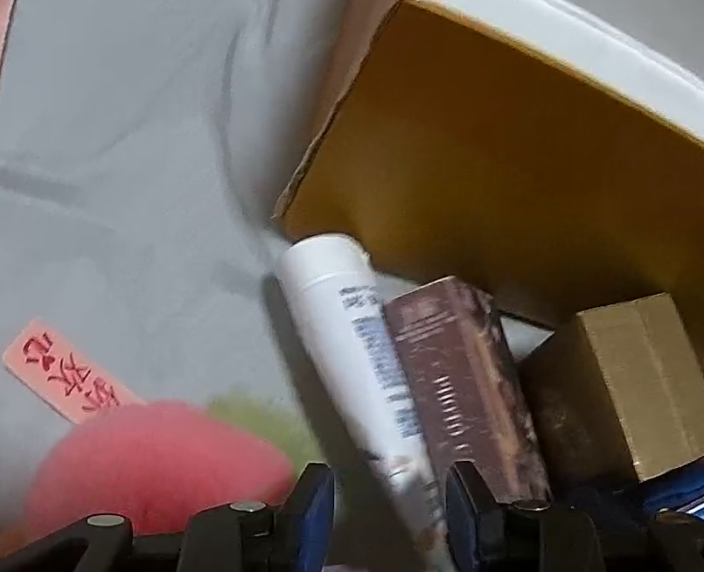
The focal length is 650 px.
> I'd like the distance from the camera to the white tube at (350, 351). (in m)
0.195
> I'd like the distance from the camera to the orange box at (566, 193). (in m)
0.180
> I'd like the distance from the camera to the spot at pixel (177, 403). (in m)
0.197
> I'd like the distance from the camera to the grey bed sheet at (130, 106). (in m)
0.232
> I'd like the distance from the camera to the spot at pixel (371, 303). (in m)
0.203
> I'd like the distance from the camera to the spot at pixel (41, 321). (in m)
0.191
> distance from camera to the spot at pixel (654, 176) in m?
0.164
